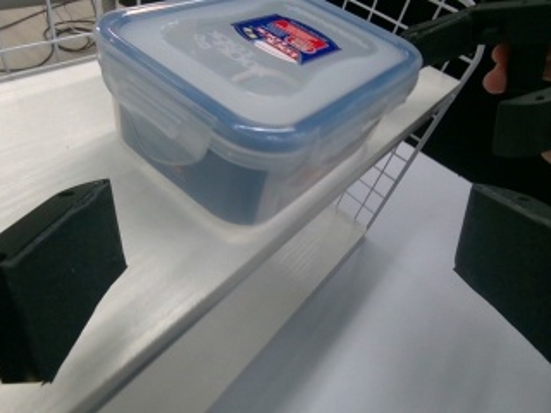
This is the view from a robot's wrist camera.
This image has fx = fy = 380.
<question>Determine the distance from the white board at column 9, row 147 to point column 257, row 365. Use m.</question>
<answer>approx 0.245 metres</answer>
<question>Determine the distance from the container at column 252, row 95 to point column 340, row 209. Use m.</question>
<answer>approx 0.335 metres</answer>
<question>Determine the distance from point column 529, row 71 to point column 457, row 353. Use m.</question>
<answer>approx 0.270 metres</answer>
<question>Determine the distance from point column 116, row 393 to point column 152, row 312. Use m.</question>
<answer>approx 0.023 metres</answer>
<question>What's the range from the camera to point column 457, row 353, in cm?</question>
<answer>36.4 centimetres from the camera.</answer>
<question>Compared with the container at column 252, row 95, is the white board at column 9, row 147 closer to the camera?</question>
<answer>No.</answer>
